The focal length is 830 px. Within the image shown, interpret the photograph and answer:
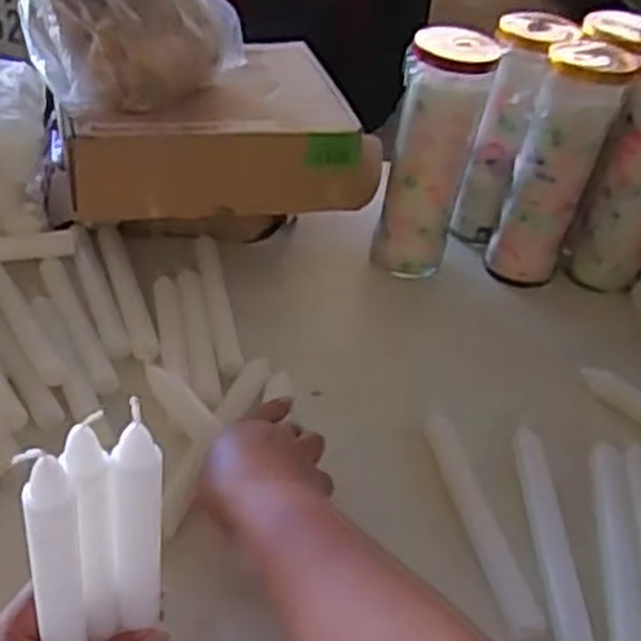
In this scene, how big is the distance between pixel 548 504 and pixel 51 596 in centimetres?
38.2

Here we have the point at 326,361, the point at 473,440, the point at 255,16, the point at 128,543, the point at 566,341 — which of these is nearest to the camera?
the point at 128,543

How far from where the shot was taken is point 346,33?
7.024 ft

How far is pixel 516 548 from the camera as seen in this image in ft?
1.85

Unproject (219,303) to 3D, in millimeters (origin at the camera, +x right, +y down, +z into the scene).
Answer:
(-90, -14, 739)

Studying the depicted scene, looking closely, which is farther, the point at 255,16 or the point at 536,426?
the point at 255,16

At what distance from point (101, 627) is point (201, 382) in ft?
0.96

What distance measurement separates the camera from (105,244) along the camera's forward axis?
799 millimetres

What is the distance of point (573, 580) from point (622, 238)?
15.97 inches

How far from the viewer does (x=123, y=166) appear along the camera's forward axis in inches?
29.31

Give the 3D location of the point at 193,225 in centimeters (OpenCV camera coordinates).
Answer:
(-12.8, -9.2, 84.1)

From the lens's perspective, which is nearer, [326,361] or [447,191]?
[326,361]

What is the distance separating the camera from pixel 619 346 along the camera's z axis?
785mm

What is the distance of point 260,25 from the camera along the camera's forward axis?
6.385 ft

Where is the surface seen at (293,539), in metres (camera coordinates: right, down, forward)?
(-0.014, 0.116, 0.433)

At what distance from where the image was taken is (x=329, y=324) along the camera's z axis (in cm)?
78.2

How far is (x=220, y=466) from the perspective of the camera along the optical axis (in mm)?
501

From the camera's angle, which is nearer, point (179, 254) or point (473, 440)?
point (473, 440)

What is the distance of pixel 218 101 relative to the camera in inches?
32.23

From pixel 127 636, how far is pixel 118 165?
0.47 metres

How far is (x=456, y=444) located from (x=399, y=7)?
1.83 metres

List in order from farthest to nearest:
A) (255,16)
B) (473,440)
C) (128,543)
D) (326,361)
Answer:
(255,16) → (326,361) → (473,440) → (128,543)

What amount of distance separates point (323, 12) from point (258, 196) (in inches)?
56.01
